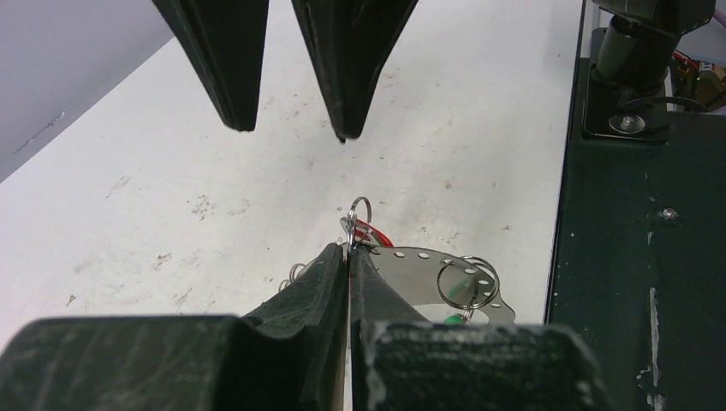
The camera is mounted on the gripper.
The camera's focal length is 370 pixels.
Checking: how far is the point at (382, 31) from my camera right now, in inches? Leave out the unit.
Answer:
5.3
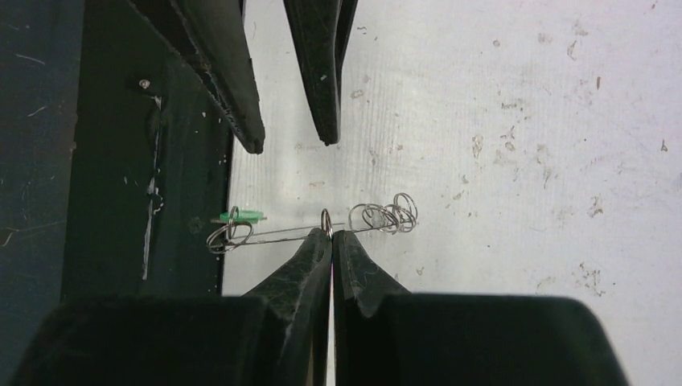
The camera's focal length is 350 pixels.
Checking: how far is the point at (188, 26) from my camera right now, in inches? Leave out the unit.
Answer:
3.7
